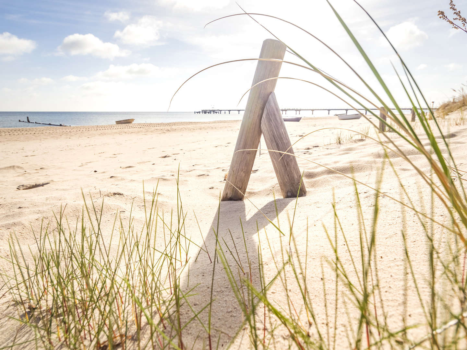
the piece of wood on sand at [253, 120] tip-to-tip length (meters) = 0.9
